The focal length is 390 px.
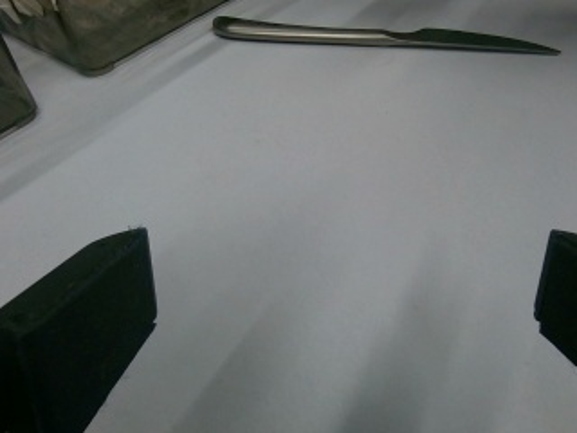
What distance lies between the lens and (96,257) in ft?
0.234

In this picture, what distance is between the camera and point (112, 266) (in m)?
0.071

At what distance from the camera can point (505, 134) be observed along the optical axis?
0.678 feet

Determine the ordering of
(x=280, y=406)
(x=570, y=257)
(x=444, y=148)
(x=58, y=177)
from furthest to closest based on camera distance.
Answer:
1. (x=444, y=148)
2. (x=58, y=177)
3. (x=280, y=406)
4. (x=570, y=257)

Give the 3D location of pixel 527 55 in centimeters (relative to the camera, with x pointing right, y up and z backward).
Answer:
(16.6, 11.2, -26.0)

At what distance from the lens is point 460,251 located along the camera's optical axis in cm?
15.8

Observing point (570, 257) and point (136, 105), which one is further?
point (136, 105)

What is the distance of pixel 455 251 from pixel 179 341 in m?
0.111

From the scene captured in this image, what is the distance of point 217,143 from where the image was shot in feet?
0.611

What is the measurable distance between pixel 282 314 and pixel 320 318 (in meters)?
0.013

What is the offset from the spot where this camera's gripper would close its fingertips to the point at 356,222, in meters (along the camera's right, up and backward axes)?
(0.013, 0.005, -0.051)

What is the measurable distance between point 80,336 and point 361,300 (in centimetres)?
9.9

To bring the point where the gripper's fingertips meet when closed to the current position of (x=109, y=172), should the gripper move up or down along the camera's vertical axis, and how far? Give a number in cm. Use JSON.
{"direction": "up", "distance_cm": 2.6}

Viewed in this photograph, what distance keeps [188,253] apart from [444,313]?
9.8 centimetres

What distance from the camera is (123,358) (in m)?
0.078

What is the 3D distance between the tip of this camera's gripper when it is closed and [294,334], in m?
0.041

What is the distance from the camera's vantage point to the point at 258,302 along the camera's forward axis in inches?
5.49

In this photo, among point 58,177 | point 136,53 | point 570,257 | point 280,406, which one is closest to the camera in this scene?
point 570,257

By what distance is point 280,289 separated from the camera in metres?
0.143

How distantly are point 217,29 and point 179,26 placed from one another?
0.023m

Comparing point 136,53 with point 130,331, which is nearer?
point 130,331

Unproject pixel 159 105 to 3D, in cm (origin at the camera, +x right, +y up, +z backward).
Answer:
(-6.4, 5.6, -20.0)

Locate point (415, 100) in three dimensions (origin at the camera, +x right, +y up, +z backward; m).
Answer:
(0.073, 0.066, -0.219)

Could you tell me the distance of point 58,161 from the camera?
17.3 centimetres

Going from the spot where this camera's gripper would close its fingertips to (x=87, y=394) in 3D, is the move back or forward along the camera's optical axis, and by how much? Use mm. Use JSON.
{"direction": "back", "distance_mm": 46}

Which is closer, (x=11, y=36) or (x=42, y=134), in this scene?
(x=42, y=134)

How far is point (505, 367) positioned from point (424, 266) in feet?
0.146
